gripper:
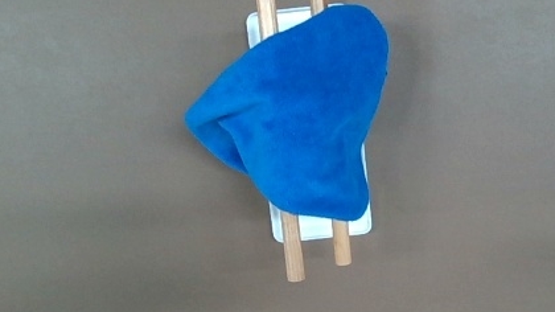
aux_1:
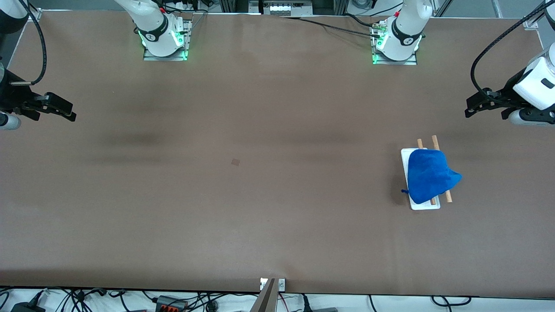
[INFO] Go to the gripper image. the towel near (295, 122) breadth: 14.9 centimeters.
